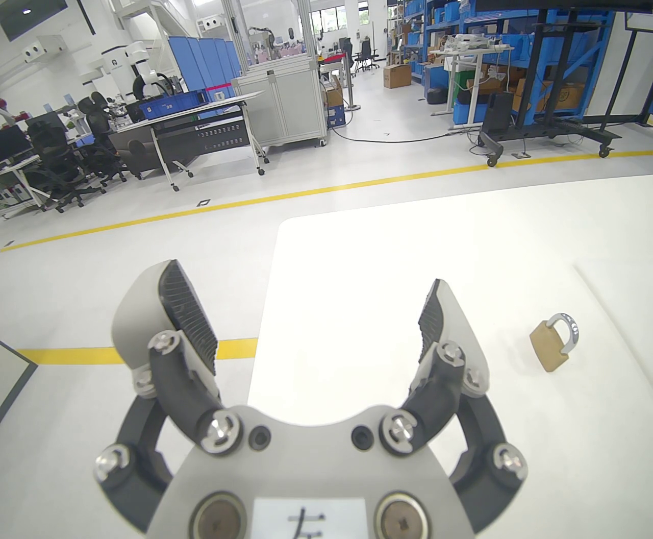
Q: Roughly how far is pixel (x=118, y=100) from pixel (x=305, y=106) in the actual scene?
A: 4.19 m
B: 0.72 m
C: 1.30 m
D: 2.33 m
A: D
Q: From where the camera sits, does pixel (x=305, y=106) lie nearer than pixel (x=392, y=121)?
A: Yes
B: No
A: A
Q: the camera and pixel (x=79, y=207) more than 6.1 m apart?
A: Yes
B: No
A: B
